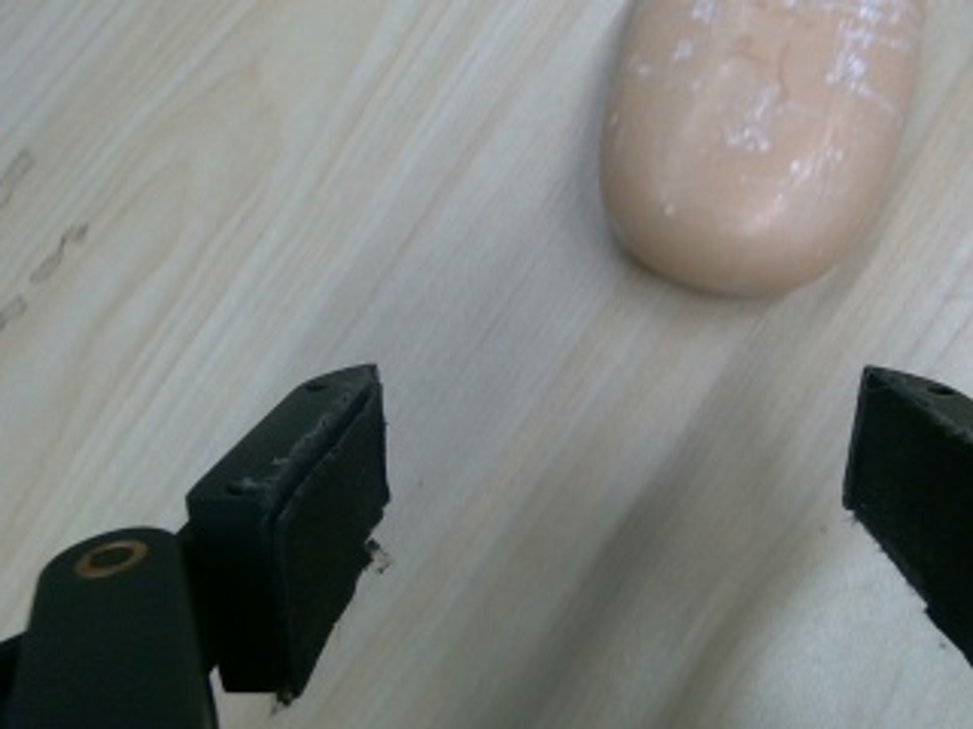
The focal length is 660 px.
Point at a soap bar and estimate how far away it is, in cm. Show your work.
Location: (761, 83)
Edge pixels: (603, 147), (895, 147)
Apparent size = 895 − 603 = 292 px
Actual size ≈ 5.5 cm
Distance from the camera = focal length × actual size ÷ apparent size = 660 × 5.5 ÷ 292 = 12.4 cm
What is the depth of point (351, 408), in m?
0.082
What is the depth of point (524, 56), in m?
0.158
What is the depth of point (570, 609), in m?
0.137
